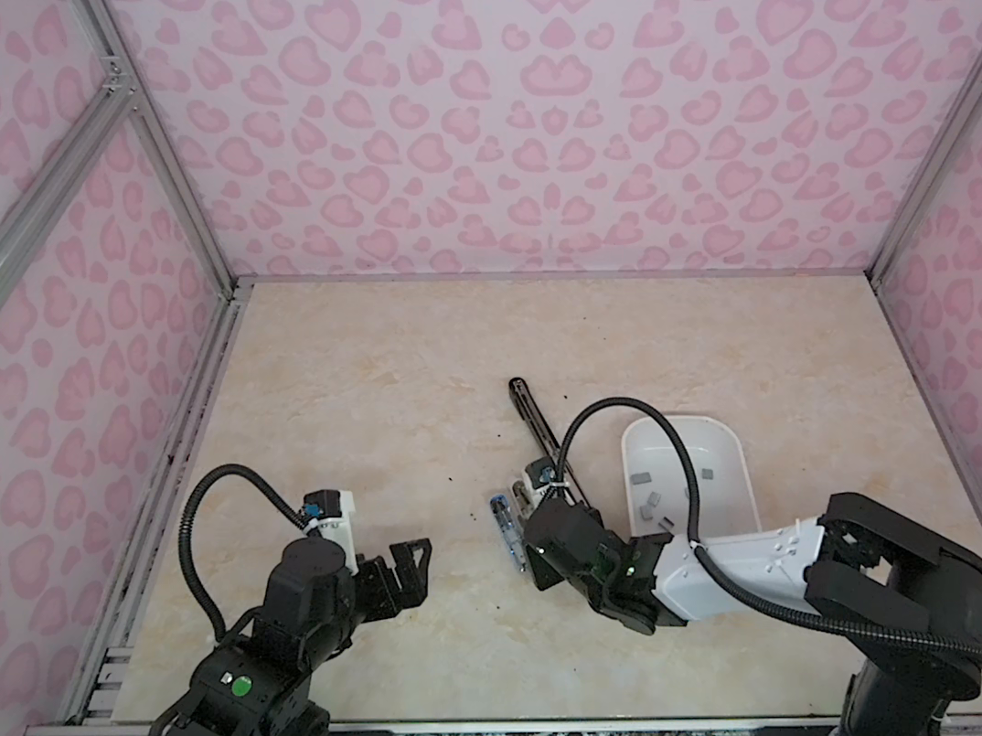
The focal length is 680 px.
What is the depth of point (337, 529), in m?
0.729
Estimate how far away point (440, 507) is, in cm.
95.1
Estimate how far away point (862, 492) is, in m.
0.961
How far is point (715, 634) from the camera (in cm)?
84.2
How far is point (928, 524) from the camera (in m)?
0.929
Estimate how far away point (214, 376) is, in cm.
112.8
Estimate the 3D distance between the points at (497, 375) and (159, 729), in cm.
65.5
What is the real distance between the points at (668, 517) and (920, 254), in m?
0.655
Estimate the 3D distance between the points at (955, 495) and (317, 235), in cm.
107.6
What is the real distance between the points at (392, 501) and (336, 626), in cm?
30.7
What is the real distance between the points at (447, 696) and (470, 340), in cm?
53.8
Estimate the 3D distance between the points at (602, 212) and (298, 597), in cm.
79.7
